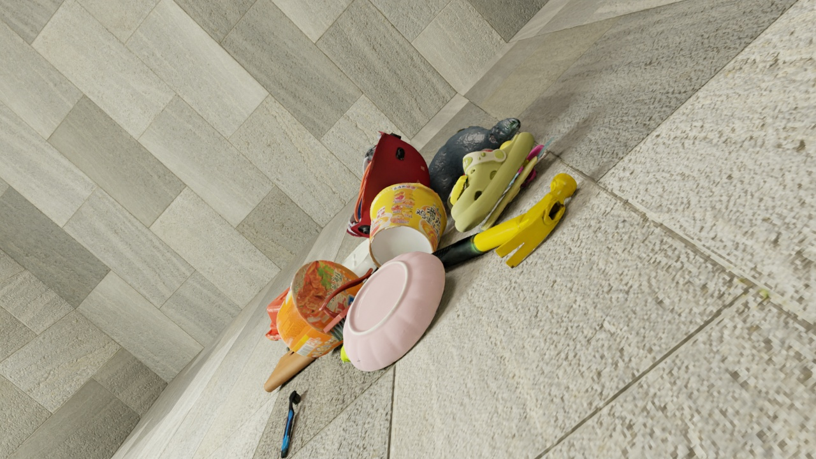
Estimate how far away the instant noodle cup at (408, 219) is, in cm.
99.2
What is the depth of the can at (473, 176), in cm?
102.8
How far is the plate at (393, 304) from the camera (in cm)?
82.4
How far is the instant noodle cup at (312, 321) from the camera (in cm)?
102.1
